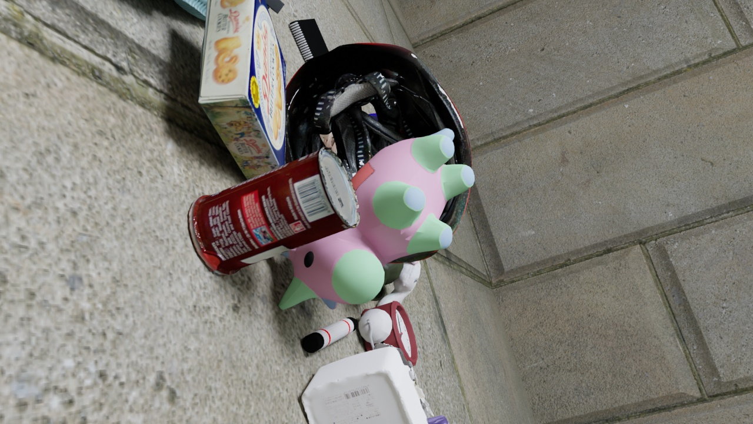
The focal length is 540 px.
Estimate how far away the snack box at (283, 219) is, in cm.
44.4
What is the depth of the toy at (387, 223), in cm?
53.8
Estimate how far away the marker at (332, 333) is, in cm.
60.6
